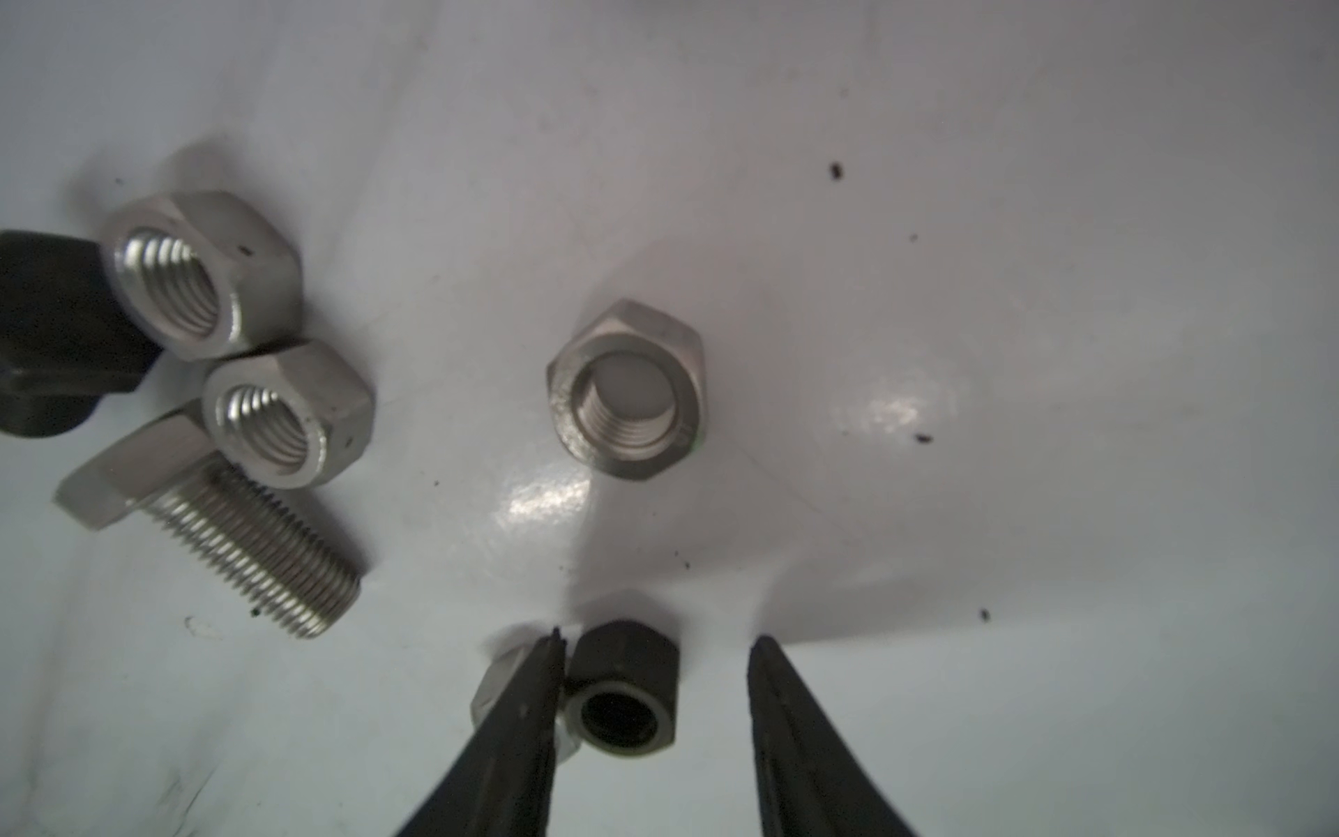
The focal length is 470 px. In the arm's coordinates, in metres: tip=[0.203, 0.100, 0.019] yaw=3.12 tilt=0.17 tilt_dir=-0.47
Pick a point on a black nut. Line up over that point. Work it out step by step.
Black nut: pixel (625, 658)
Where the gripper would land: (647, 664)
Error right in the picture ≈ -0.005 m
Error up in the picture ≈ 0.002 m
Picture right, in the arm's axes = (cos(yaw), sin(yaw)) = (cos(3.12), sin(3.12)) = (-1.000, 0.022)
Picture up, in the arm's axes = (-sin(yaw), cos(yaw)) = (-0.022, -1.000)
Move = error right · picture right + error up · picture up = -0.005 · (-1.000, 0.022) + 0.002 · (-0.022, -1.000) = (0.005, -0.002) m
Target = tip + move = (0.203, 0.100) + (0.005, -0.002) = (0.208, 0.098) m
Length of the move = √(0.005² + (-0.002)²) = 0.005 m
Lined up before the move (within 0.02 m)? 0.005 < 0.02, so yes
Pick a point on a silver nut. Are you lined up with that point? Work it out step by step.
Silver nut: pixel (225, 257)
Where the gripper would land: (647, 664)
Error right in the picture ≈ -0.066 m
Error up in the picture ≈ 0.074 m
Picture right, in the arm's axes = (cos(yaw), sin(yaw)) = (cos(3.12), sin(3.12)) = (-1.000, 0.022)
Picture up, in the arm's axes = (-sin(yaw), cos(yaw)) = (-0.022, -1.000)
Move = error right · picture right + error up · picture up = -0.066 · (-1.000, 0.022) + 0.074 · (-0.022, -1.000) = (0.064, -0.075) m
Target = tip + move = (0.203, 0.100) + (0.064, -0.075) = (0.267, 0.025) m
Length of the move = √(0.064² + (-0.075)²) = 0.099 m
Lined up (within 0.02 m)? 0.099 ≥ 0.02, so no
